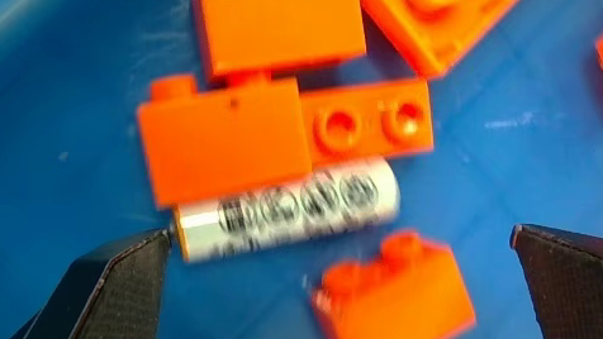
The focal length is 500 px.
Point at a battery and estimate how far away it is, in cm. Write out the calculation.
Location: (342, 199)
Endpoints: (177, 236), (397, 186)
Span in pixels = √((397 − 177)² + (236 − 186)²) = 226 px
Real span ≈ 4.8 cm
Depth = focal length × real span / span in pixels = 500 × 4.8 / 226 = 10.6 cm
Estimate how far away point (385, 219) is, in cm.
12.3
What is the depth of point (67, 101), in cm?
9.6
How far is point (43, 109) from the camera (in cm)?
9.4
